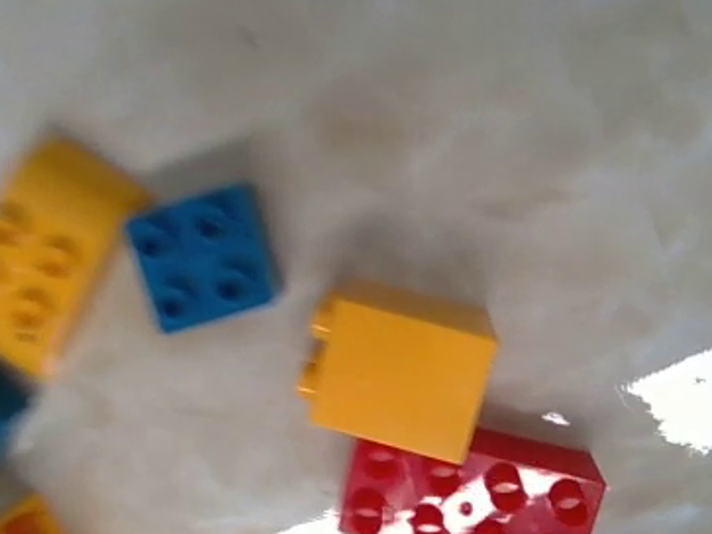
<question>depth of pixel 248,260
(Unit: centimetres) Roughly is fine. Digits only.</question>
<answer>19</answer>
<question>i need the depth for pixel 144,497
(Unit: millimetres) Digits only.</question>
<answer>224</answer>
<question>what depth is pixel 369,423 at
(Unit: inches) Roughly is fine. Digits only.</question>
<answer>7</answer>
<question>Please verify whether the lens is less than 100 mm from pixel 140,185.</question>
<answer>no</answer>
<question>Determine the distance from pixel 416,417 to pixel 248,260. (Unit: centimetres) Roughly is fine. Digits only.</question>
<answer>6</answer>
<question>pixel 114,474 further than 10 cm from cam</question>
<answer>yes</answer>
